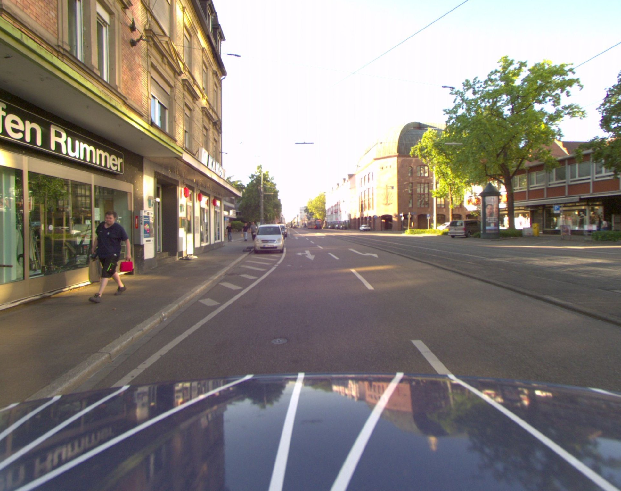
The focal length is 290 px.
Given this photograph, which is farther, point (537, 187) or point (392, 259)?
point (537, 187)

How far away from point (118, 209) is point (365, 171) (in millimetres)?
70878

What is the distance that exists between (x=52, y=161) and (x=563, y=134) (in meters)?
38.4

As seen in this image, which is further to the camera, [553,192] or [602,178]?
[553,192]

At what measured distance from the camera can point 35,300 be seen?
5175mm

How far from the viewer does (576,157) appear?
2394 cm

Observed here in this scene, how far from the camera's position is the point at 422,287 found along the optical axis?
7521 mm

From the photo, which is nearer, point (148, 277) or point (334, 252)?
point (148, 277)

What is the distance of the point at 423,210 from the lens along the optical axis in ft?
207

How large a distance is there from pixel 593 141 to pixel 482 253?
18719mm

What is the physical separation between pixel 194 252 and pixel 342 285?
30.7 ft

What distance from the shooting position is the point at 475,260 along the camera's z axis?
12.0 meters

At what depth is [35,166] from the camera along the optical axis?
5078 mm

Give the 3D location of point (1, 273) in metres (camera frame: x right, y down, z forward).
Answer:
(-5.30, 0.47, 4.87)

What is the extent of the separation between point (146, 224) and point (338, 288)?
605 cm

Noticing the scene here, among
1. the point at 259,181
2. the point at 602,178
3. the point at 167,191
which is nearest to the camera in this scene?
the point at 167,191

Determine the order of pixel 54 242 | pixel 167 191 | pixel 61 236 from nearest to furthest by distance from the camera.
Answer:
pixel 61 236 < pixel 54 242 < pixel 167 191

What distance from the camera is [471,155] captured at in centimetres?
2793

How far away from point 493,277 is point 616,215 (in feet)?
111

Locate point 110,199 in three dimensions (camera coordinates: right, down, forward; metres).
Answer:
(-5.92, -1.35, 8.36)

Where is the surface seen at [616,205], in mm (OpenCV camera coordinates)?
(30832, -4054, 30287)

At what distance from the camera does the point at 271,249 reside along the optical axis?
1584cm

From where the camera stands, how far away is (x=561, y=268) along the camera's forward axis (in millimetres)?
9594
